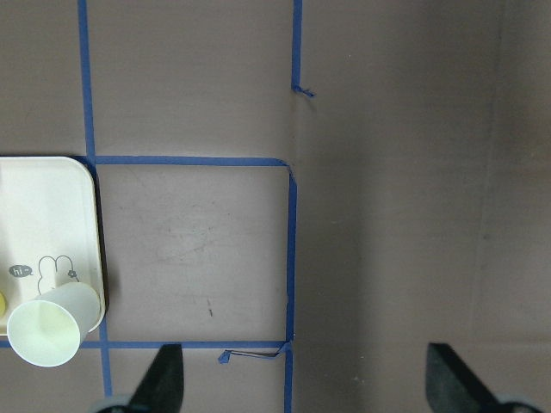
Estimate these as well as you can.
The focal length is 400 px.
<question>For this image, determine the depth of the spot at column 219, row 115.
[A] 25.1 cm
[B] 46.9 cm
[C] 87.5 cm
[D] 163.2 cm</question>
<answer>B</answer>
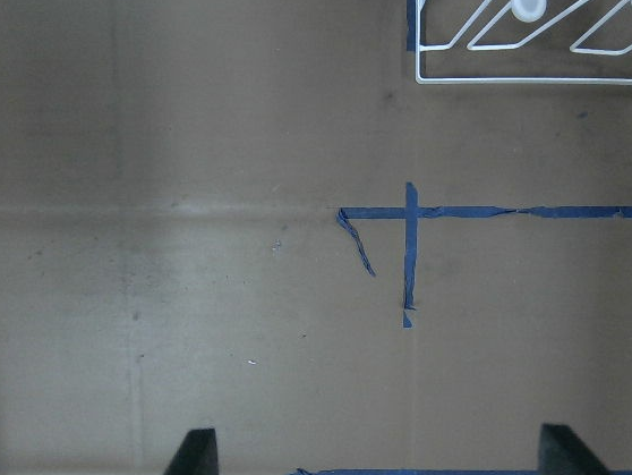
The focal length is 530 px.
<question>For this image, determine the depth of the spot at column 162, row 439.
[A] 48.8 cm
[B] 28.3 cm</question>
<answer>A</answer>
